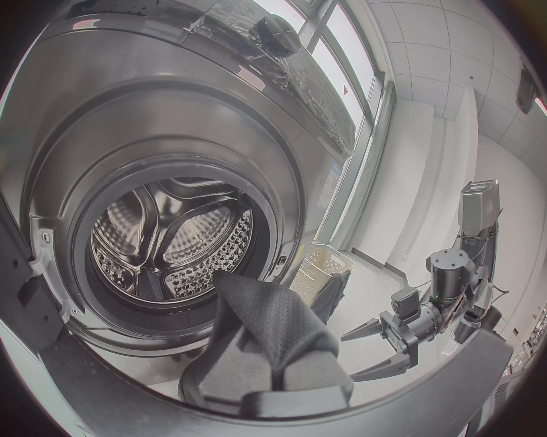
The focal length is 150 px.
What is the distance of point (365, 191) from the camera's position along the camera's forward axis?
1912mm

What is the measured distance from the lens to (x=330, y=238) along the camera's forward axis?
2.069 m

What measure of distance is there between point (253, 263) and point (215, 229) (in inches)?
11.41

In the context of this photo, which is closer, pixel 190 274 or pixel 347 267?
pixel 190 274

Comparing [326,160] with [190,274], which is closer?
[326,160]

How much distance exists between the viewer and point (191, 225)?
45.9 cm

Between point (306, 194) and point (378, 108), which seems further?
point (378, 108)

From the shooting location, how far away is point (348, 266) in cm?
84.1

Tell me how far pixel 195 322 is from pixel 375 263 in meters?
2.483

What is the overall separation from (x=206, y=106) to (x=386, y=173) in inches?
96.80

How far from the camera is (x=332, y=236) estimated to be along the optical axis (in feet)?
6.853

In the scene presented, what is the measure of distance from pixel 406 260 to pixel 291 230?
8.388 feet

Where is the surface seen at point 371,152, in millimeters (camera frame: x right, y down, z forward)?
(1360, -922, 1723)

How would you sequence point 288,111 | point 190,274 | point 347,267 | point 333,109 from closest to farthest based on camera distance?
point 288,111 → point 333,109 → point 190,274 → point 347,267

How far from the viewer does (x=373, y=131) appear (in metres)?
1.653

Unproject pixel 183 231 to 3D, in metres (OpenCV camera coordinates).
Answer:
(-0.297, 0.042, 0.446)

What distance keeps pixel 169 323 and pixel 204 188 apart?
37.0cm

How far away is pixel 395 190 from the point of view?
1.725m

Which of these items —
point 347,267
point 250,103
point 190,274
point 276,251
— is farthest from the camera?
point 347,267

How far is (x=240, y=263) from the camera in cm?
35.0

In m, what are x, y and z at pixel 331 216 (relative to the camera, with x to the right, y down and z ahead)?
(0.795, -0.028, 1.957)

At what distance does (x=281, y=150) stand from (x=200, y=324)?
0.354 meters

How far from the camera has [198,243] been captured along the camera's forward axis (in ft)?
1.690
